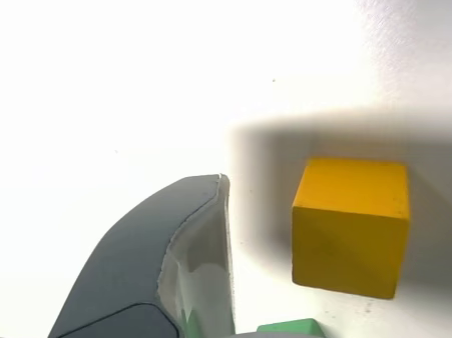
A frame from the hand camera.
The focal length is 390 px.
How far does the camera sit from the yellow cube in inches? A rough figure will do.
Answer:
5 inches
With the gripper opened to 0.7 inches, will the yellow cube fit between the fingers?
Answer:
no
